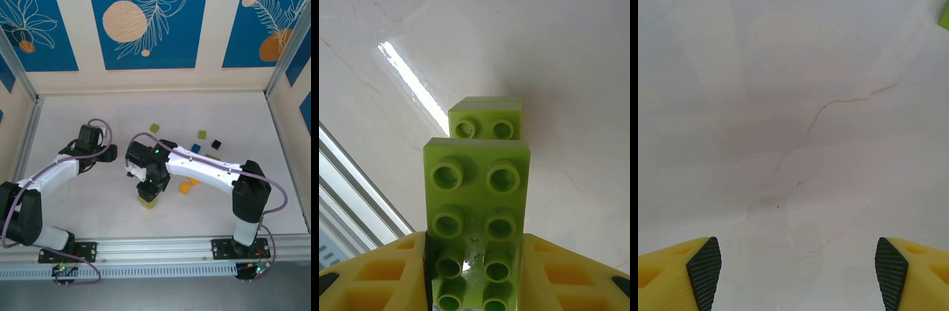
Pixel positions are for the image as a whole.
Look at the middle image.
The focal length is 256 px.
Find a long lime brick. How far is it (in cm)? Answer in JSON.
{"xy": [476, 188], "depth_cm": 7.9}
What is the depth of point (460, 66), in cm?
17.7
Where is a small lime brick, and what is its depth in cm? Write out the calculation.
Pixel: (484, 119)
Edges: (449, 117), (521, 119)
Apparent size = sqrt((521 - 449)**2 + (119 - 117)**2) = 72 px
Actual size ~ 3.1 cm
Depth = focal length * actual size / apparent size = 256 * 3.1 / 72 = 11.0 cm
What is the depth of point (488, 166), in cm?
7.6
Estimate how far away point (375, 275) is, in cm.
7.1
